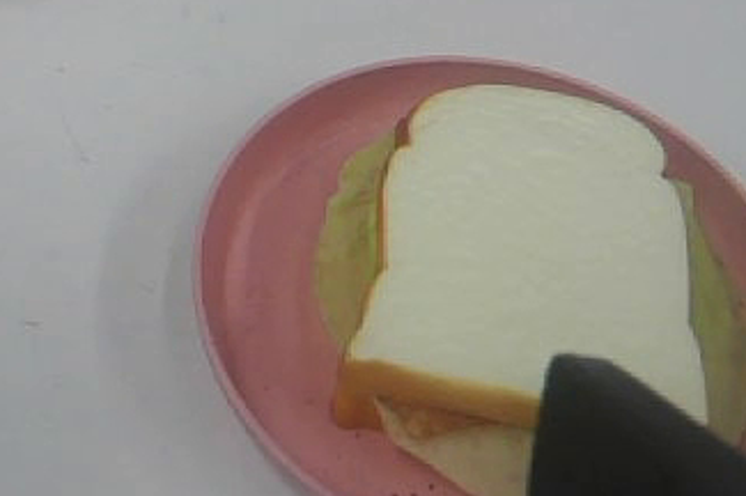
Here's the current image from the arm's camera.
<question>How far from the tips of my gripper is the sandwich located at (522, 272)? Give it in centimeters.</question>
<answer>27.2</answer>
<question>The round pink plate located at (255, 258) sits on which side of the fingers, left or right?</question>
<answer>right</answer>
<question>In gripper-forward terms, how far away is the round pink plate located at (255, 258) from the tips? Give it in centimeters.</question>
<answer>28.4</answer>
